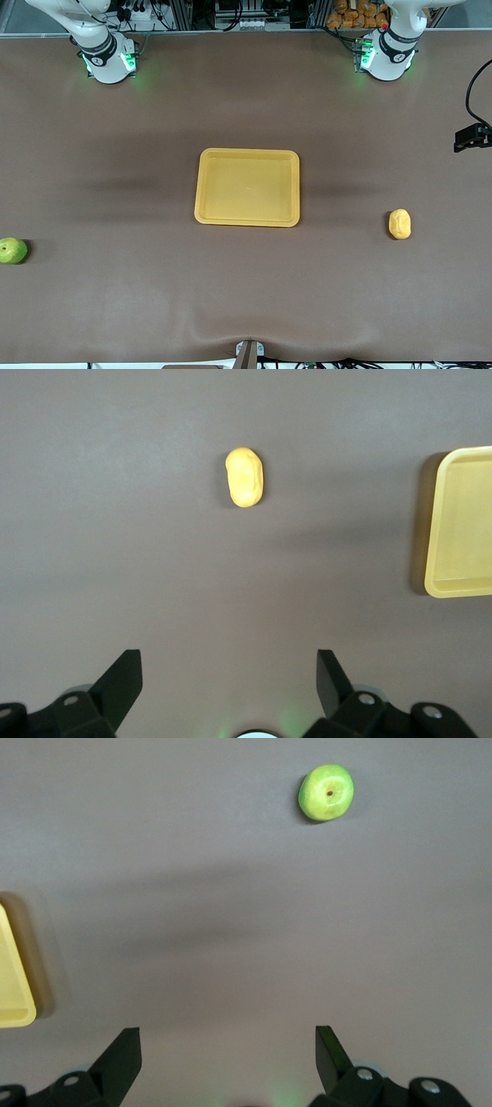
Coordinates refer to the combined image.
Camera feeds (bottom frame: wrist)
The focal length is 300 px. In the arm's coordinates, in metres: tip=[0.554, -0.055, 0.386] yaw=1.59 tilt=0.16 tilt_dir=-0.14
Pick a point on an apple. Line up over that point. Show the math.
Apple: pixel (326, 792)
Going straight down, the gripper lands at: (244, 898)
Error right in the picture ≈ 0.123 m
Error up in the picture ≈ 0.169 m
Picture right, in the arm's axes = (cos(yaw), sin(yaw)) = (cos(1.59), sin(1.59)) = (-0.019, 1.000)
Picture up, in the arm's axes = (-sin(yaw), cos(yaw)) = (-1.000, -0.019)
Move = error right · picture right + error up · picture up = 0.123 · (-0.019, 1.000) + 0.169 · (-1.000, -0.019) = (-0.171, 0.120) m
Target = tip + move = (0.554, -0.055) + (-0.171, 0.120) = (0.383, 0.065) m
Length of the move = √((-0.171)² + 0.120²) = 0.209 m
Lined up already (within 0.02 m)? 0.209 ≥ 0.02, so no
